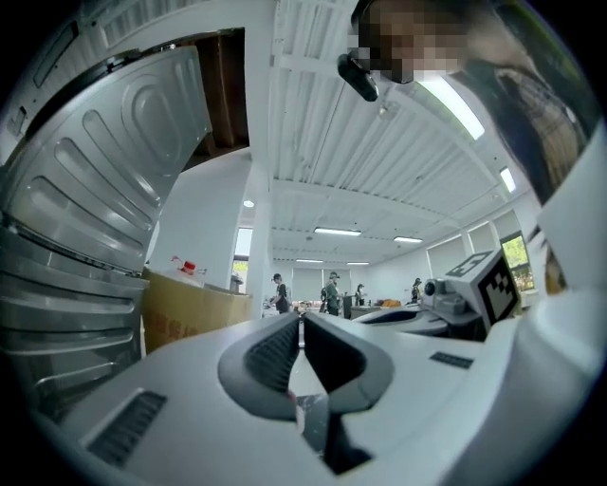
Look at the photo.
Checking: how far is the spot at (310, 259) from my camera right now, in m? 4.658 meters or so.
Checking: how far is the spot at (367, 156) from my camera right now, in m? 1.742 meters or so.
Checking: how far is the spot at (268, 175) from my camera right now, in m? 1.811 meters or so.
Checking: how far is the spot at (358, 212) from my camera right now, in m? 3.017 meters or so.
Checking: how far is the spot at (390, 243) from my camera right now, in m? 4.196 meters or so.
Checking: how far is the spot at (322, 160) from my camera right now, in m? 1.883 meters or so.
